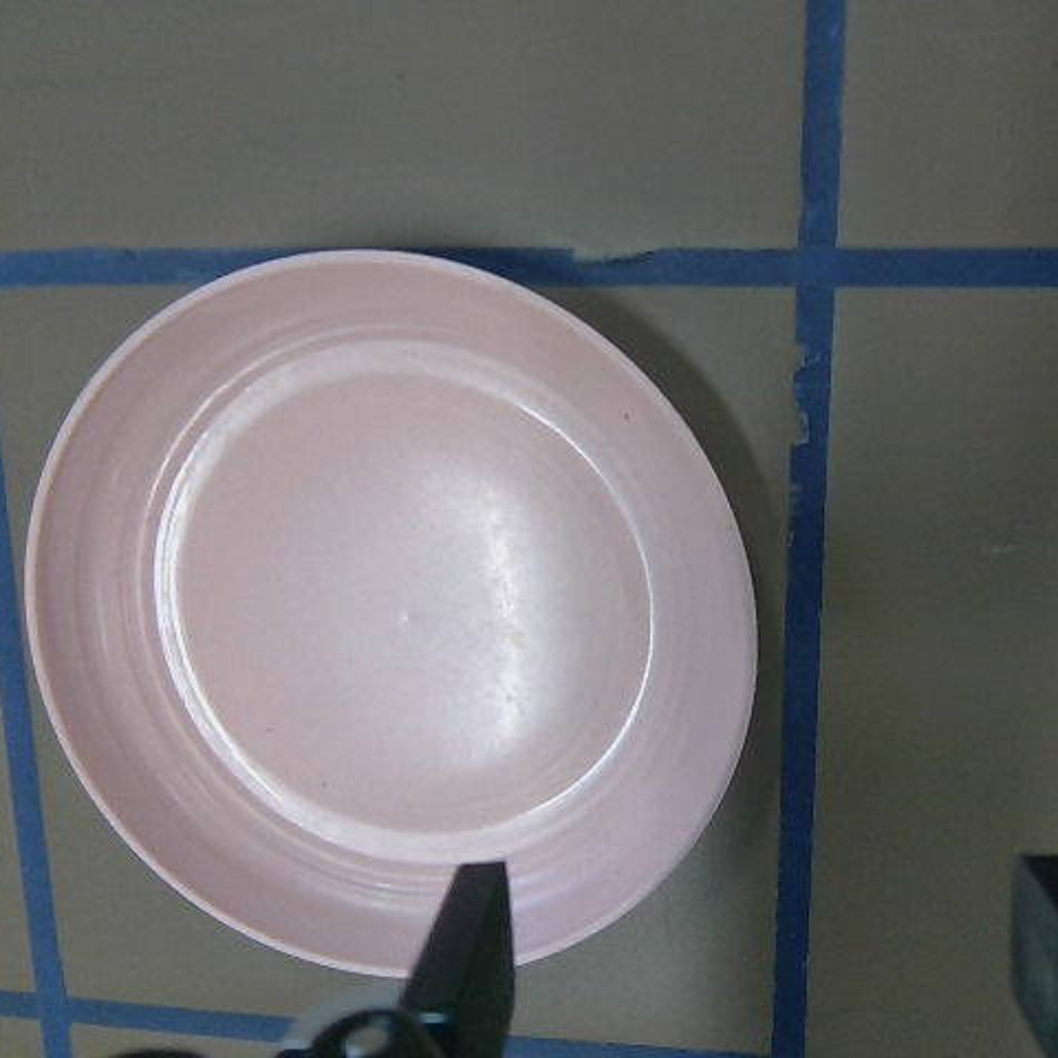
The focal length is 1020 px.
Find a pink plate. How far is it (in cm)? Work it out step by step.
Position in the image: (391, 611)
Opposite edges: (31, 647), (748, 573)
Span in the image = √((748 - 31)² + (647 - 573)²) = 721 px
Actual span ≈ 20.2 cm
Distance from the camera = focal length × actual span / span in the image = 1020 × 20.2 / 721 = 28.6 cm
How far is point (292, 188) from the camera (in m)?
0.279
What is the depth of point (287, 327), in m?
0.273
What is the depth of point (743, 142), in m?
0.263
